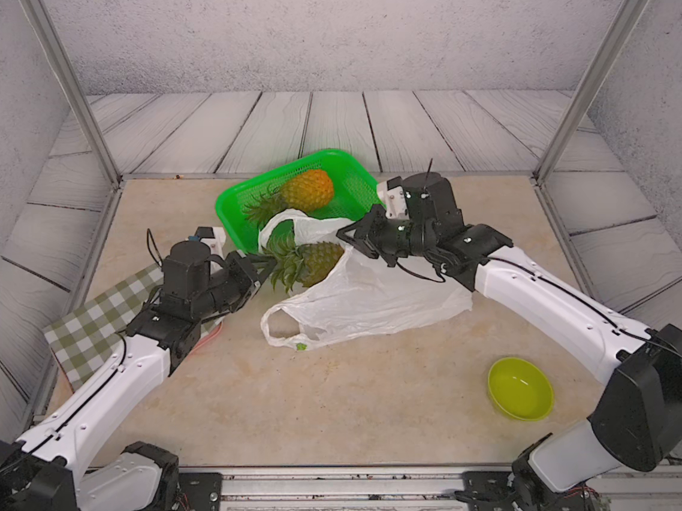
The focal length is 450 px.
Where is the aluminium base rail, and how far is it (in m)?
(643, 506), 0.741 m
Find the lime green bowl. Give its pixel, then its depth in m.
(519, 389), 0.854 m
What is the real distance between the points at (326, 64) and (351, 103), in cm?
12.5
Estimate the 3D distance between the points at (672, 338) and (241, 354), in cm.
69.6
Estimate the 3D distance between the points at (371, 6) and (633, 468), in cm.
84.6
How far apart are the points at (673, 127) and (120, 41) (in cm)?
110.6
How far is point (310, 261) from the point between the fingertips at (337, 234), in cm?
7.4
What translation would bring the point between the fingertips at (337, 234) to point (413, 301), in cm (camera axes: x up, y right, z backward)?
-12.0, 13.9, -1.3
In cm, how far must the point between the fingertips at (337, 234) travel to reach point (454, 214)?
22.9
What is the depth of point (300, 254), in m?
0.819
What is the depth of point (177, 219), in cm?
115.6
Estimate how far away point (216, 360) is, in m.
0.907
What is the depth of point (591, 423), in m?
0.483
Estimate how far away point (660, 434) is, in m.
0.443
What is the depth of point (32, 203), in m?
0.907
